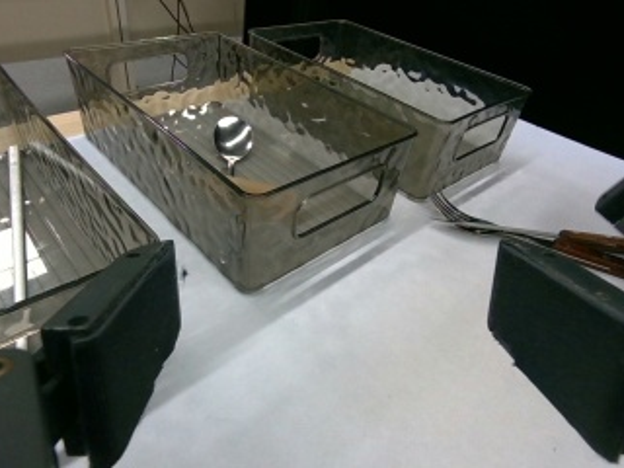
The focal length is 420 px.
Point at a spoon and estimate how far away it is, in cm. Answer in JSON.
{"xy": [231, 131], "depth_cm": 37.9}
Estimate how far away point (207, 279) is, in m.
0.27
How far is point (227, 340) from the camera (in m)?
0.24
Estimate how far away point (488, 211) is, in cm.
37.2
